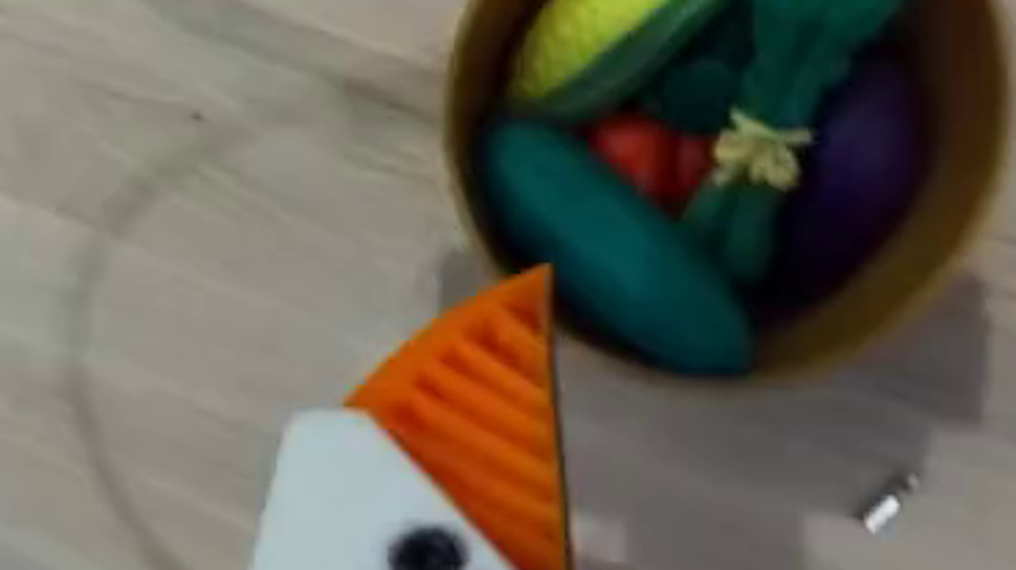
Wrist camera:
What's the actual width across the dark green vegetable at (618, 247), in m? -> 0.036 m
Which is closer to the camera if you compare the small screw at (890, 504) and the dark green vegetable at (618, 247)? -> the dark green vegetable
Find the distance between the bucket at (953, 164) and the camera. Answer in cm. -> 27.4 cm
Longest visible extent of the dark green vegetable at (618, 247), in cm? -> 9.5 cm
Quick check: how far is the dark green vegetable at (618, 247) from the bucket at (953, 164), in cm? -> 9.3 cm
